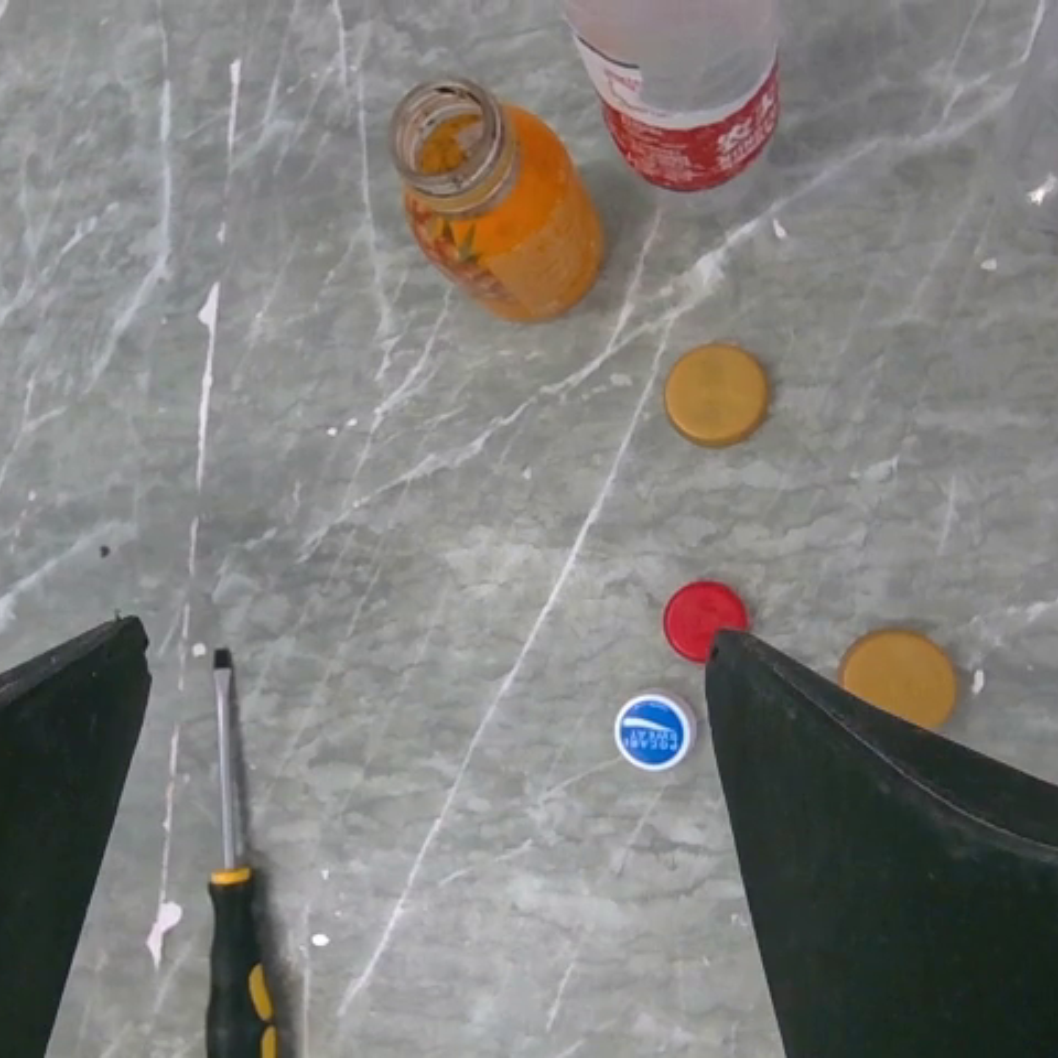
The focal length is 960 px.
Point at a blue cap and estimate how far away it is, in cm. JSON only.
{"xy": [651, 721], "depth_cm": 36.8}
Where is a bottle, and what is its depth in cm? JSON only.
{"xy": [677, 54], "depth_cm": 26.4}
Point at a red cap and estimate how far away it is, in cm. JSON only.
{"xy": [691, 627], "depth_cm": 37.0}
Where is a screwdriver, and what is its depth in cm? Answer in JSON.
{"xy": [236, 1012], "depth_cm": 40.8}
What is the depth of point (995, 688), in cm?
34.3
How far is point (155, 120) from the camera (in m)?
0.481
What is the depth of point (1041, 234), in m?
0.347
